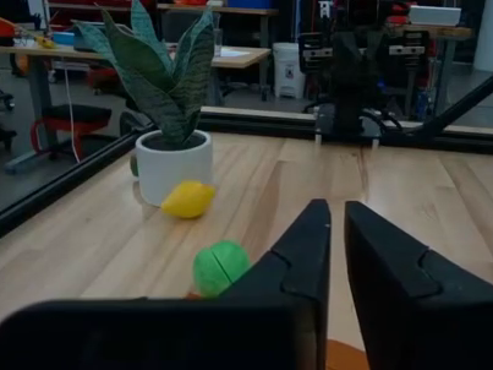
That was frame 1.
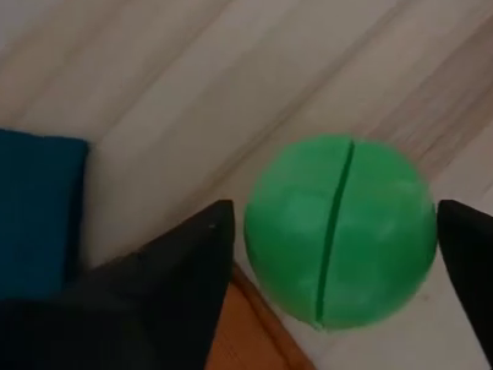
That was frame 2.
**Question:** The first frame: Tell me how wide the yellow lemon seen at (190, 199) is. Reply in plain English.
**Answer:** Around 4.6 cm, I'd say.

